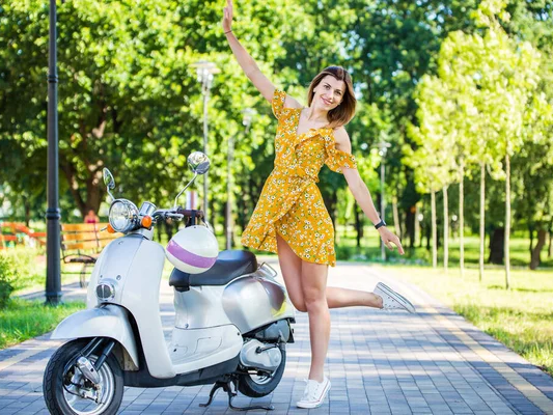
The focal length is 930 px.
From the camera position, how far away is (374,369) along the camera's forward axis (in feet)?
23.8

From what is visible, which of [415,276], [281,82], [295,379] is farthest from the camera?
[281,82]

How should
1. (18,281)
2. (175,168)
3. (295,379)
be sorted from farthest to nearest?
1. (175,168)
2. (18,281)
3. (295,379)

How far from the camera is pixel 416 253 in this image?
3896cm

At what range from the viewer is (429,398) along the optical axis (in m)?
6.00

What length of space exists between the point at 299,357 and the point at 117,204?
3.54 metres

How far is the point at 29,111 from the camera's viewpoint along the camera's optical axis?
2543 centimetres

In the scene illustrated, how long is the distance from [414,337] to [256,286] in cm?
429

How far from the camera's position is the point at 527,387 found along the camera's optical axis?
6.38 meters

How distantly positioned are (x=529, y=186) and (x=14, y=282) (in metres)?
25.9

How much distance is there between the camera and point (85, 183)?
29.7 m

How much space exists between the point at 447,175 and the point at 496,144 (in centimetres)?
544

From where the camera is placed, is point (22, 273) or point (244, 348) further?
point (22, 273)

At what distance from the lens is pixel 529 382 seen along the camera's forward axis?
6.59 metres

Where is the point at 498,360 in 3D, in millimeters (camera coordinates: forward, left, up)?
(7708, -1835, -1265)

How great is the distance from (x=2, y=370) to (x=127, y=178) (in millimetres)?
19834

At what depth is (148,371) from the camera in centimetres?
481

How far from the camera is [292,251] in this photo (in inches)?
223

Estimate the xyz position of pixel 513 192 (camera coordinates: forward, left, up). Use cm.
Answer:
(3408, -865, 55)

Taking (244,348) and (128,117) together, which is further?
(128,117)

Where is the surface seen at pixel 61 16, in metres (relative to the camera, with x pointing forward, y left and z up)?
(24.46, 5.63, 5.02)

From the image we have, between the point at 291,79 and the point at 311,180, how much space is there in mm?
31307

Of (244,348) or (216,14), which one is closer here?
(244,348)
